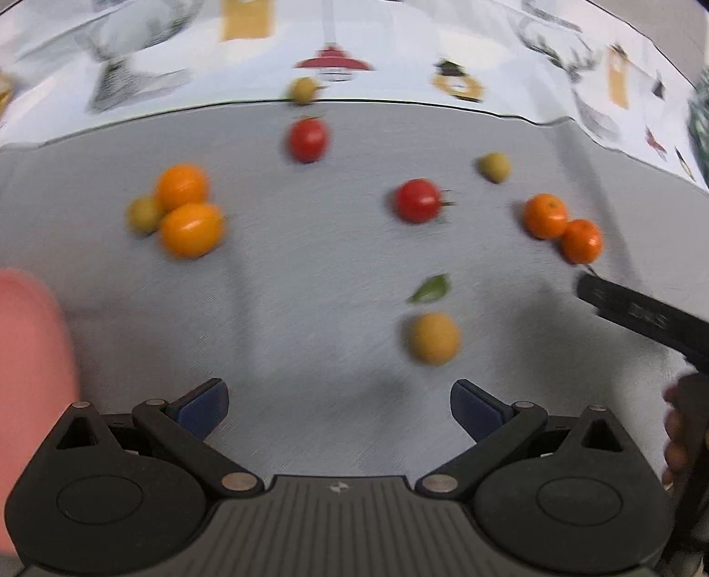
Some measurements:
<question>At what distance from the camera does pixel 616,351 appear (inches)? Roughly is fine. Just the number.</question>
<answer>9</answer>
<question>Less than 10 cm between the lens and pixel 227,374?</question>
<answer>No</answer>
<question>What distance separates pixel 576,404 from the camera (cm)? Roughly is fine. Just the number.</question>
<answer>20</answer>
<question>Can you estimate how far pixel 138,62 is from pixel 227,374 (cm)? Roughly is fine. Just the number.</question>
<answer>37</answer>
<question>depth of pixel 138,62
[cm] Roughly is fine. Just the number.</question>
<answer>27</answer>
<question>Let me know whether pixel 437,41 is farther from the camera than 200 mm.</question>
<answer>Yes</answer>
